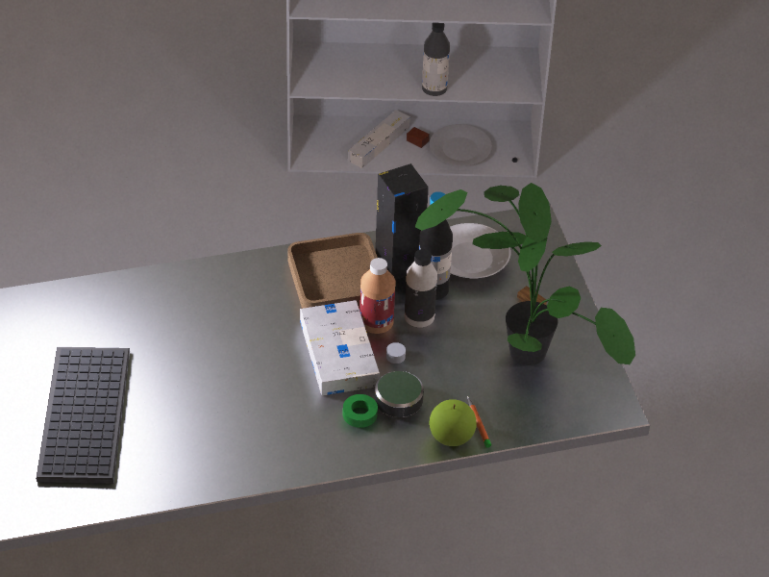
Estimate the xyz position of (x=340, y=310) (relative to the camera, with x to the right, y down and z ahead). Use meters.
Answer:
(-0.079, 0.039, 3.606)

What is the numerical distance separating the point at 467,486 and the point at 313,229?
0.878m

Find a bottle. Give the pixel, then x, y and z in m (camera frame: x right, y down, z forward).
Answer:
(378, 297), at (-0.011, 0.016, 3.551)

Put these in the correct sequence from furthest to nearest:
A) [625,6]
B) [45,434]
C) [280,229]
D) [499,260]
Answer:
[625,6], [280,229], [499,260], [45,434]

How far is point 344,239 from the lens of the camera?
12.316ft

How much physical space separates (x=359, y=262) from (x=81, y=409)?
0.616m

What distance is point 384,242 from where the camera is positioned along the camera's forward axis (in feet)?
12.087

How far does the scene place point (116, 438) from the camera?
341.0cm

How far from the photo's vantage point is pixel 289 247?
3723mm

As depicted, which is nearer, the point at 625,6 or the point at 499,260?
the point at 499,260

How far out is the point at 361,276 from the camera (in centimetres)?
371.4

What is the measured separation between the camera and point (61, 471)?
3.351 m

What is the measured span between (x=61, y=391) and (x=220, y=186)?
1624mm

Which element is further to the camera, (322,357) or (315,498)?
(315,498)

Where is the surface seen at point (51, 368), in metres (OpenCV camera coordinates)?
(-0.591, 0.142, 3.536)

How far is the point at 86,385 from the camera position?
3492 mm

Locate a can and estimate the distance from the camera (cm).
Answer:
(399, 393), 347.1 cm

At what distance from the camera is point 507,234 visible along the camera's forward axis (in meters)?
3.463

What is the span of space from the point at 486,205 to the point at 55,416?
182.8 centimetres
